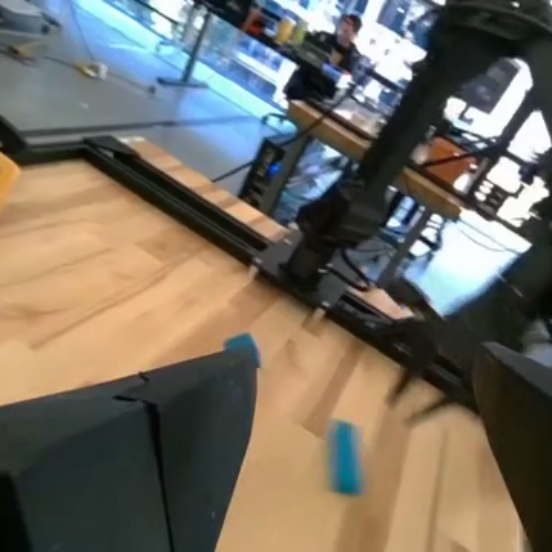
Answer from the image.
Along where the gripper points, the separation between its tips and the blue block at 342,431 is 332 mm.
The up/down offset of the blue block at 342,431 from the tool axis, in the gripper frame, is 265 mm down.
